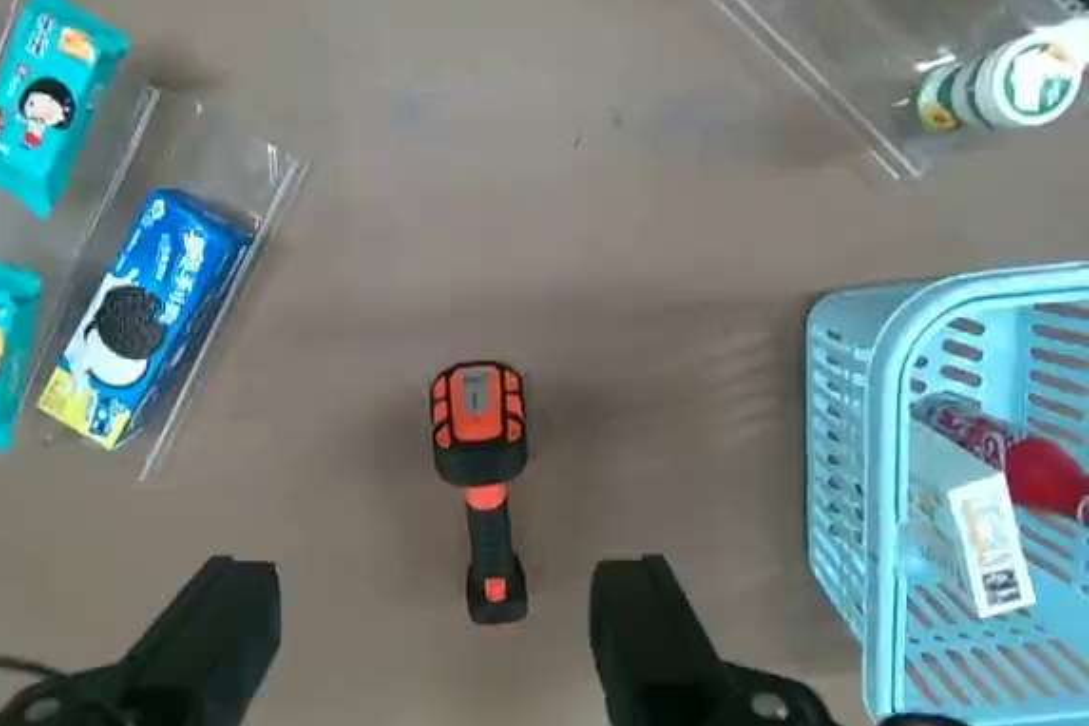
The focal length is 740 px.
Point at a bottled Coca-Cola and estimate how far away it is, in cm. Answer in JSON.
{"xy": [1013, 455], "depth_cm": 49.7}
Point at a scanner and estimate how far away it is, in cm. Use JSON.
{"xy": [483, 474], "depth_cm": 51.8}
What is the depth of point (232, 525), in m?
0.619
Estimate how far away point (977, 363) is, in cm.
59.7
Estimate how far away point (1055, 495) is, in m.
0.469
